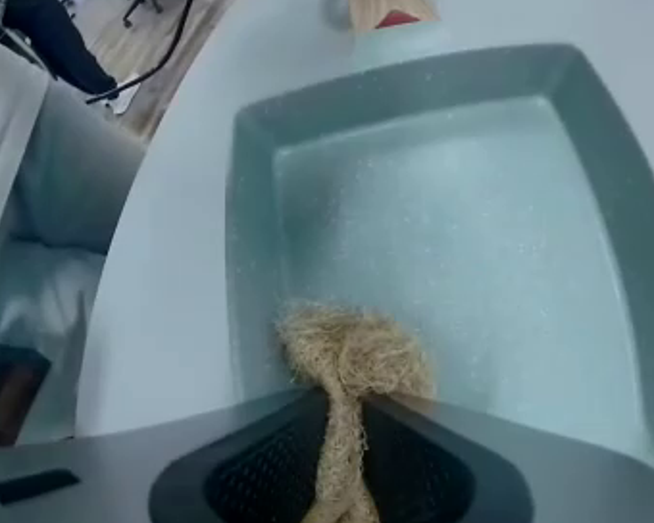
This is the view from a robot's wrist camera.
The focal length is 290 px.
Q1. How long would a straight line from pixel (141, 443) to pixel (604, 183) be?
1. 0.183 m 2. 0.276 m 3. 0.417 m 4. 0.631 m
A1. 2

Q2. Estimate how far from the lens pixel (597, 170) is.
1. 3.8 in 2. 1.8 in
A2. 1

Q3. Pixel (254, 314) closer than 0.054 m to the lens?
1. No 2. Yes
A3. 1

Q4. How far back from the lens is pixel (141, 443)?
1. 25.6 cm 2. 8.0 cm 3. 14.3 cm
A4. 3

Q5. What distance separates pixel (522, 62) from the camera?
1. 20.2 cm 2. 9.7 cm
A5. 2

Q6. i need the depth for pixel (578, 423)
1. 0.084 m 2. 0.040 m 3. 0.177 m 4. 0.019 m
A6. 1

